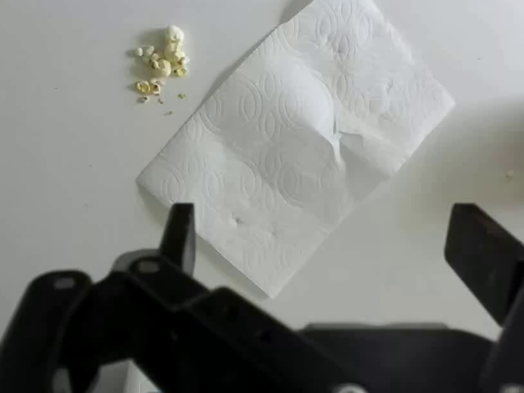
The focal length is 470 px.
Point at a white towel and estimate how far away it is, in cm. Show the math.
Location: (265, 129)
Edge pixels: (200, 235), (399, 34)
Size in pixels = sqrt((399 - 200)**2 + (235 - 34)**2) = 283 px
Real size ~ 27.5 cm
Depth = focal length * real size / size in pixels = 470 * 27.5 / 283 = 45.7 cm
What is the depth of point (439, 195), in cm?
48.4
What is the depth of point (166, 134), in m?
0.44
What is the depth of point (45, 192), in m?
0.43
